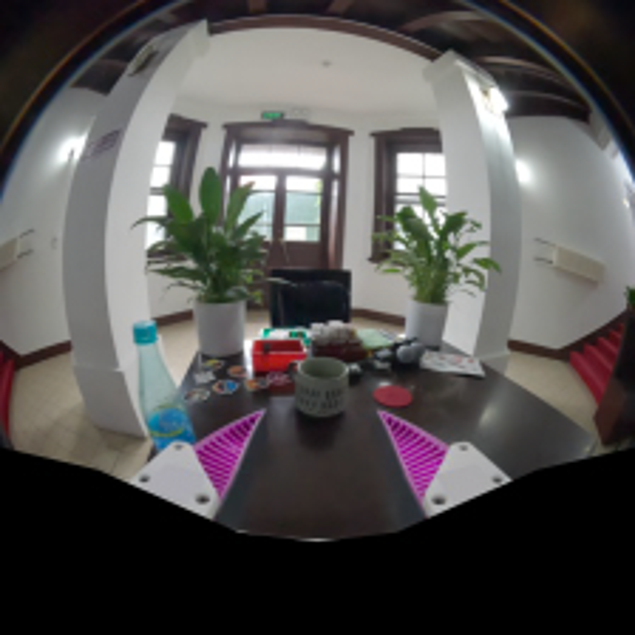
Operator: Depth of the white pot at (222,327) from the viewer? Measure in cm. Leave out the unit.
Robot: 65.3
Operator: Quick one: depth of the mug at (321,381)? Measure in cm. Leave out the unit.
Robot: 41.5
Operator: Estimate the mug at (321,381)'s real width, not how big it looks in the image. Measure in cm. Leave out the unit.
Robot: 9.2
